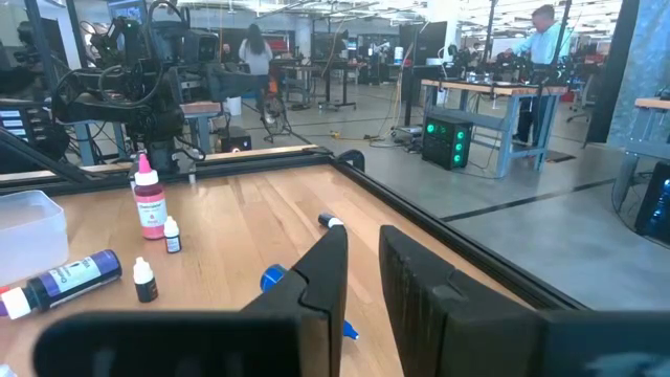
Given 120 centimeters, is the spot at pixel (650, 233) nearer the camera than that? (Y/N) N
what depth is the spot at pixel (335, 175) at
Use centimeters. 74.7 centimeters
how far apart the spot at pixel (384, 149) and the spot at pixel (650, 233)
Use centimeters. 250.0 centimeters
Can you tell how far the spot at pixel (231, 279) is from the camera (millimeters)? 395 millimeters
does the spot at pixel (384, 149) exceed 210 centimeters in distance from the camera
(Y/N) Y
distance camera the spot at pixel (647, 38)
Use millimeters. 3190 millimeters
